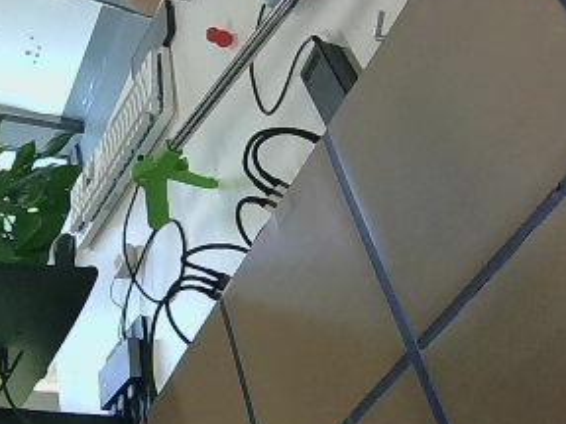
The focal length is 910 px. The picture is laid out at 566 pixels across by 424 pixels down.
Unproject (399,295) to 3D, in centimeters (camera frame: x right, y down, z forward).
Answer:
(8.8, 6.3, 69.8)

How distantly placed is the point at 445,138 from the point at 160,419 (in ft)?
1.85

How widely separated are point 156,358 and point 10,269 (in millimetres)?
260

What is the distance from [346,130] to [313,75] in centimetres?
17.6

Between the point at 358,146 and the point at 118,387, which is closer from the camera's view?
the point at 358,146

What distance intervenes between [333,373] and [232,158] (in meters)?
0.44

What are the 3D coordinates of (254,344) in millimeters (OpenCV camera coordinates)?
(-28, 129, 889)

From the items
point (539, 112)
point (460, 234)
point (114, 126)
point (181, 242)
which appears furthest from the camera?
point (114, 126)

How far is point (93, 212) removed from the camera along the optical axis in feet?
5.15

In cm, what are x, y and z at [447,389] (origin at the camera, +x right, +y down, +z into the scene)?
(11.2, 12.2, 63.7)

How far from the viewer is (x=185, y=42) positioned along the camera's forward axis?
133.9cm

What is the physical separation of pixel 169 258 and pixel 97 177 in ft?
1.18

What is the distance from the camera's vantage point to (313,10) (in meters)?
1.01

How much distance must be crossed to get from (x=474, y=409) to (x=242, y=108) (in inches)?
23.74

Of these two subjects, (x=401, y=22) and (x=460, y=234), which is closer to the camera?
(x=460, y=234)

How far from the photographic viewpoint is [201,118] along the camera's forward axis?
1078 millimetres

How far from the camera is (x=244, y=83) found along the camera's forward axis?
1132 mm

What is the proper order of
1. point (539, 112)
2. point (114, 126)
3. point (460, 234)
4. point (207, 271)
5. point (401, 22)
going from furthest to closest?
point (114, 126)
point (207, 271)
point (401, 22)
point (460, 234)
point (539, 112)

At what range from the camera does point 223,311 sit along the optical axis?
96.0 cm

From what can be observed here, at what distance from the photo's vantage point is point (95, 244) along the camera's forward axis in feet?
5.24

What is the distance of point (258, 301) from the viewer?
892mm

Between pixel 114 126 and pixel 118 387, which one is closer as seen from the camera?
pixel 118 387

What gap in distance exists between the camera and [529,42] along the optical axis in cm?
61.3
